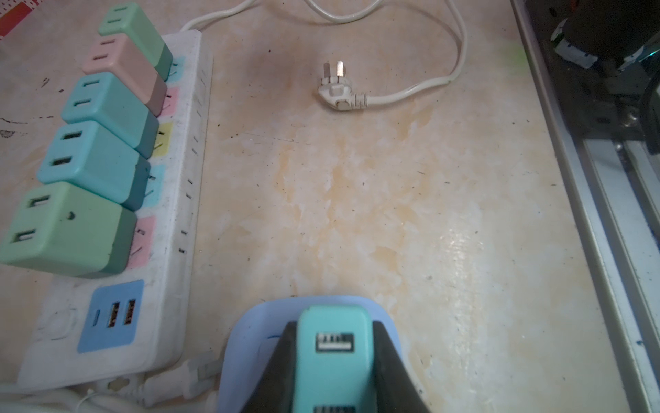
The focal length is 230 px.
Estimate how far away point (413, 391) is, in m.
0.06
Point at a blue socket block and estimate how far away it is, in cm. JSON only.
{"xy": [101, 101], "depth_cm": 15.1}
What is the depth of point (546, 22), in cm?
25.0
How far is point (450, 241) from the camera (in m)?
0.17
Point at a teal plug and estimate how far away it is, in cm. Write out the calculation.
Location: (335, 386)
Edges: (296, 359), (373, 359)
Apparent size = 373 − 296 = 77 px
True size ≈ 2.5 cm
Depth = focal length × true size ÷ apparent size = 230 × 2.5 ÷ 77 = 7.5 cm
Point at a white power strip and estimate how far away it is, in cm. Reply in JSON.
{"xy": [60, 363], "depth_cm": 13.1}
